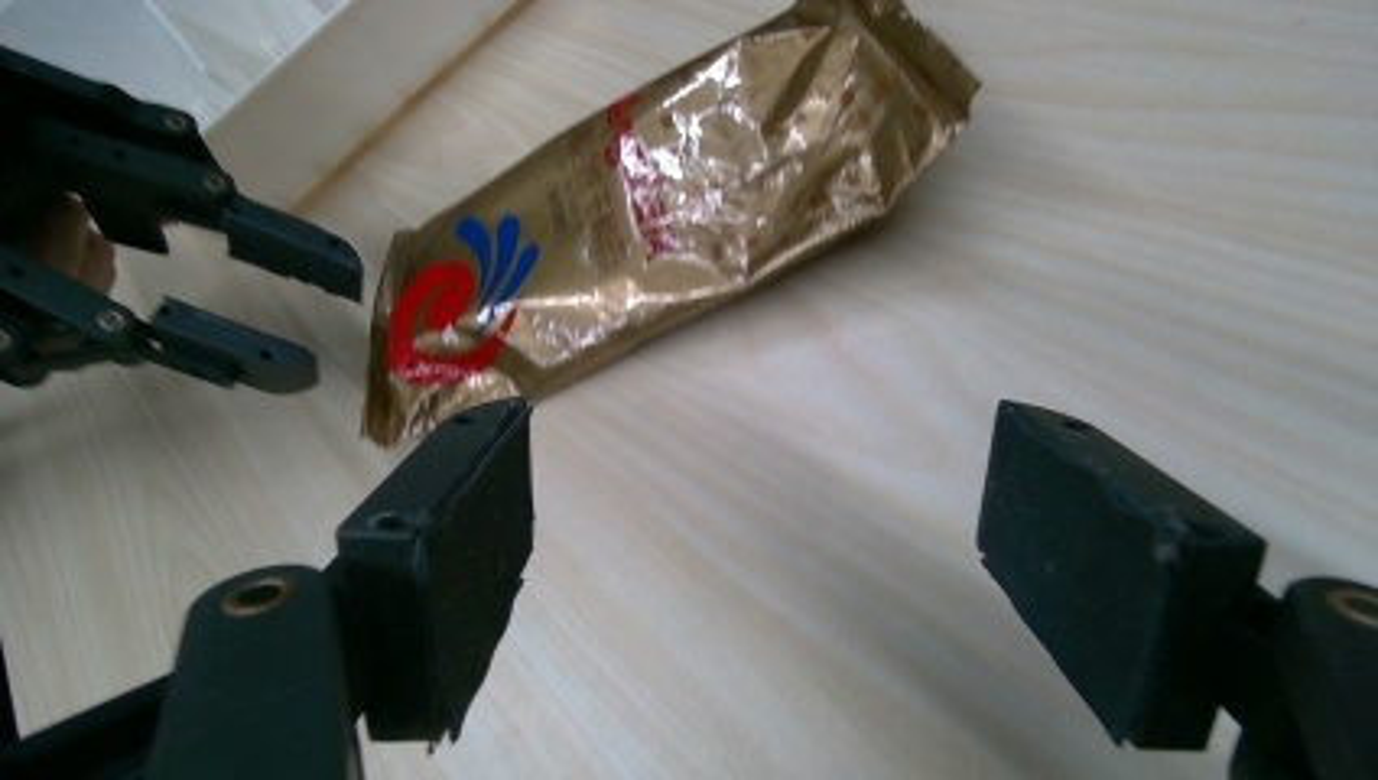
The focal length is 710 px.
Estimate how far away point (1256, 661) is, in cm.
6.3
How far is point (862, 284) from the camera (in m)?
0.192
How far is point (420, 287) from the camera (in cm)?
22.9
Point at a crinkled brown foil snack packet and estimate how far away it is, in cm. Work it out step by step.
Location: (758, 154)
Endpoints: (370, 364), (947, 52)
Size in pixels = sqrt((947 - 370)**2 + (364 - 52)**2) = 656 px
Actual size ~ 19.0 cm
Distance = focal length * actual size / size in pixels = 710 * 19.0 / 656 = 20.6 cm
